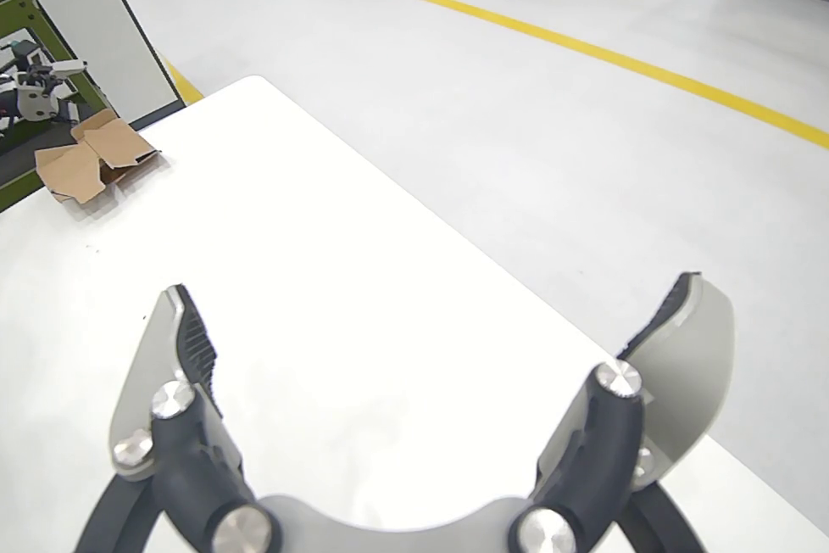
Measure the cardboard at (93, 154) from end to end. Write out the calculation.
True size ≈ 13.6 cm
Edges: (47, 187), (131, 129)
Apparent size = √((131 − 47)² + (187 − 129)²) = 102 px
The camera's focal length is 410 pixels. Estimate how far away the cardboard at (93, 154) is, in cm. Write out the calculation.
Distance from the camera = focal length × true size ÷ apparent size = 410 × 13.6 ÷ 102 = 54.7 cm
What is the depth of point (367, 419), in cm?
34.0
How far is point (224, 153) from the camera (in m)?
0.575
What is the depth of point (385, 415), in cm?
34.0
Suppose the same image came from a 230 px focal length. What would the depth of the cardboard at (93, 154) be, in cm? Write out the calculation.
Distance from the camera = focal length × true size ÷ apparent size = 230 × 13.6 ÷ 102 = 30.7 cm
